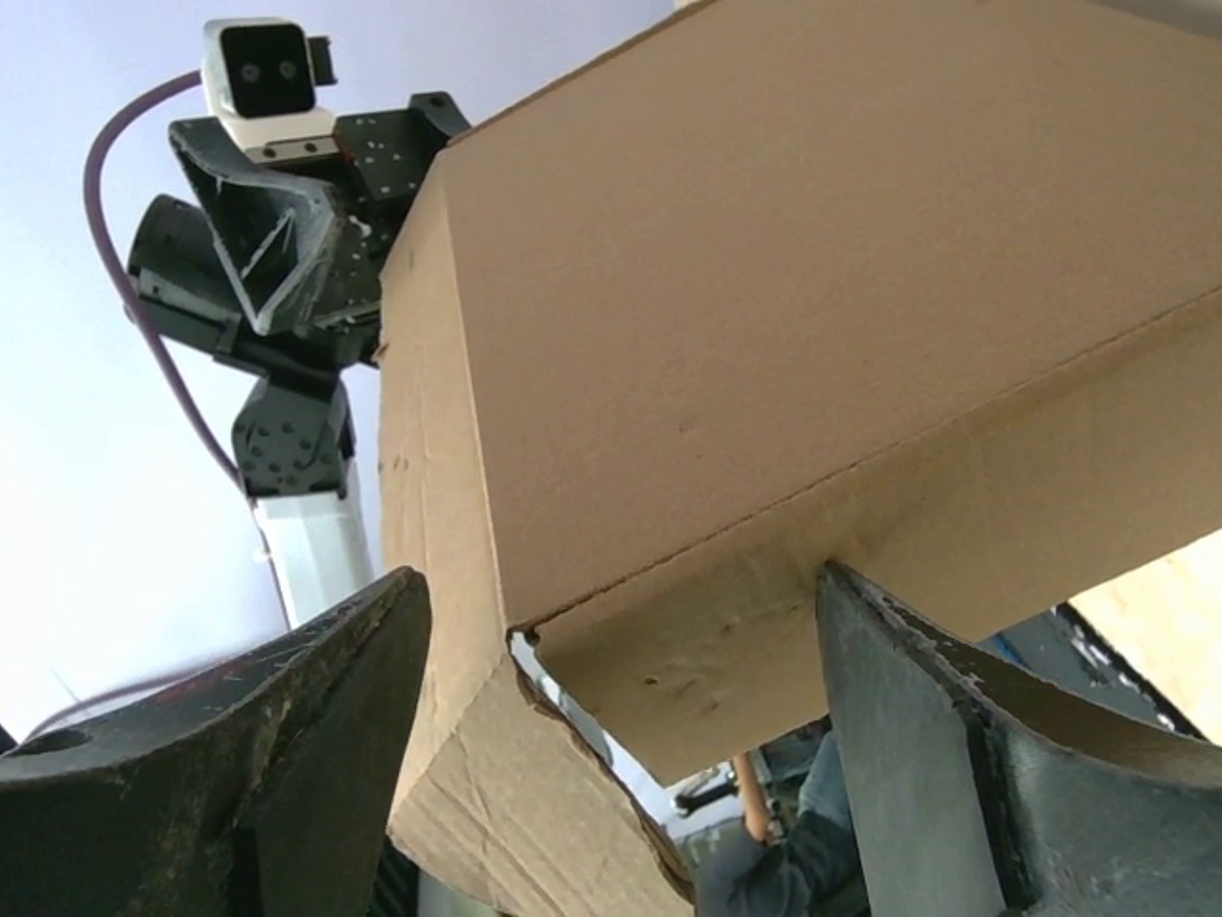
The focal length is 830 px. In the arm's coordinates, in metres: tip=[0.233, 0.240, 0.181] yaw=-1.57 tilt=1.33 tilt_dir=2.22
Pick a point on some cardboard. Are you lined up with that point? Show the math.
Cardboard: pixel (932, 291)
Going straight down, the gripper lands at: (622, 577)
Error right in the image ≈ -0.035 m (measured parallel to the ground, though from here the point appears right of the landing spot)
Error up in the image ≈ -0.006 m (measured parallel to the ground, though from here the point appears above the landing spot)
Image right, in the arm's axes = (cos(yaw), sin(yaw)) = (cos(-1.57), sin(-1.57)) = (0.001, -1.000)
Image up, in the arm's axes = (-sin(yaw), cos(yaw)) = (1.000, 0.001)
Move = error right * image right + error up * image up = -0.035 * (0.001, -1.000) + (-0.006) * (1.000, 0.001) = (-0.006, 0.035) m
New position = tip + move = (0.233, 0.240) + (-0.006, 0.035) = (0.227, 0.275) m
Length of the move = sqrt((-0.006)^2 + 0.035^2) = 0.036 m
Lined up (within 0.02 m)? 0.036 >= 0.02, so no
